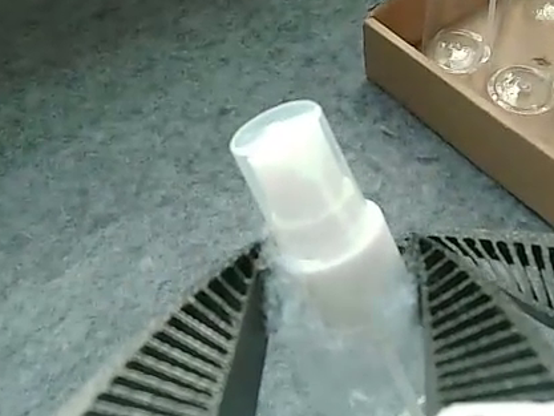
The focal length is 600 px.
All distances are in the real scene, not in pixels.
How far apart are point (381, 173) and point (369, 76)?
0.190ft

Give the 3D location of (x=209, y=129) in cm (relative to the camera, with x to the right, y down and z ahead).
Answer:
(-3.5, -4.0, 31.0)

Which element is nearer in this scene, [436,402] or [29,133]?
[436,402]

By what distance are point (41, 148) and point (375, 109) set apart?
0.562ft

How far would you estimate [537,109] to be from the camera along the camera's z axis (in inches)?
11.54

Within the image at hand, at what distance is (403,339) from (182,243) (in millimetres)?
178

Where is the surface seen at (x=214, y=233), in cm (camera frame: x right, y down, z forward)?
(-2.8, 1.1, 27.9)

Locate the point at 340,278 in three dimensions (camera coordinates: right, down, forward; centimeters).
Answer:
(1.2, 1.3, 11.0)

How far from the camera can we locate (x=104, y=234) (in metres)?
0.28

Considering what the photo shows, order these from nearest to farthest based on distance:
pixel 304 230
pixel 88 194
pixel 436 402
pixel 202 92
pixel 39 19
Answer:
pixel 436 402
pixel 304 230
pixel 88 194
pixel 202 92
pixel 39 19

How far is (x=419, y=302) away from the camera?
11.1 centimetres

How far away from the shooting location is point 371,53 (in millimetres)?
297

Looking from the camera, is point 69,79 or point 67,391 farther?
point 69,79

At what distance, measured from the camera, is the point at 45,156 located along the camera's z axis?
0.31m

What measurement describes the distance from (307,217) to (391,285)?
0.070 feet

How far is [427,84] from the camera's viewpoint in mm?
273

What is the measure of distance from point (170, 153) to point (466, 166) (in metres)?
0.15

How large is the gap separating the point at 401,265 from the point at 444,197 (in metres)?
0.17

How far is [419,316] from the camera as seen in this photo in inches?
4.37

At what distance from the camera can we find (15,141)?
317 mm

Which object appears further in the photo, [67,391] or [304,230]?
[67,391]

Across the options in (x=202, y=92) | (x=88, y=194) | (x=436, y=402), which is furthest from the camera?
(x=202, y=92)

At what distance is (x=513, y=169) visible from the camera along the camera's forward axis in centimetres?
25.8
